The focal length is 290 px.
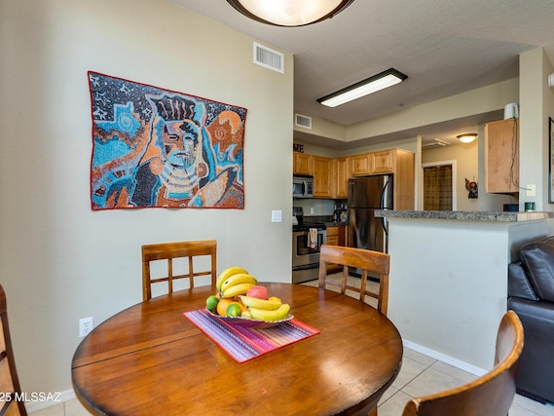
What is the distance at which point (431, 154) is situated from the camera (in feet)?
20.7

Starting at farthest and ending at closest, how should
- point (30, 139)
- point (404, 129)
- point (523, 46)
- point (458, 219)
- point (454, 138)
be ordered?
1. point (454, 138)
2. point (404, 129)
3. point (523, 46)
4. point (458, 219)
5. point (30, 139)

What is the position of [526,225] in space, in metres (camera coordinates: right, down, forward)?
(1.98, 0.14, 2.19)

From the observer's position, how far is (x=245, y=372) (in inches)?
31.1

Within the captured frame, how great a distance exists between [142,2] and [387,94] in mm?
2954

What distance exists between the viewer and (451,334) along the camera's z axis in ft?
7.10

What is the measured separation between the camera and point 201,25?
2.32m

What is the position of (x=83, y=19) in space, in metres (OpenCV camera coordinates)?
(-1.23, -1.19, 1.86)

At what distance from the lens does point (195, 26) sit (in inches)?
90.2

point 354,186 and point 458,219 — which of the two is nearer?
point 458,219

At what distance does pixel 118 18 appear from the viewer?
1.98m

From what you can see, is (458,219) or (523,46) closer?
(458,219)

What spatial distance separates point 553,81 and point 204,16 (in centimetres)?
350

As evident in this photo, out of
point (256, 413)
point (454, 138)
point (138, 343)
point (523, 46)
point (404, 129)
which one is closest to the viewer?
point (256, 413)

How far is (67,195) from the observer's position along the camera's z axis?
1811 mm

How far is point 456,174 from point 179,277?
6.08 metres

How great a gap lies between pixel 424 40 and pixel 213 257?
8.75ft

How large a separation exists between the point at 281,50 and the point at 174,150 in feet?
4.97

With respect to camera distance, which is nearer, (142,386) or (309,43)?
(142,386)

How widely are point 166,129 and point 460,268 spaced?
2.43 m

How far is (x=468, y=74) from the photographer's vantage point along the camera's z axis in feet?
10.4

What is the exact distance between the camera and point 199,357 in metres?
0.87

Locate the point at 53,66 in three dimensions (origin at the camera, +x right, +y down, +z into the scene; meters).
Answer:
(-1.34, -0.85, 1.76)
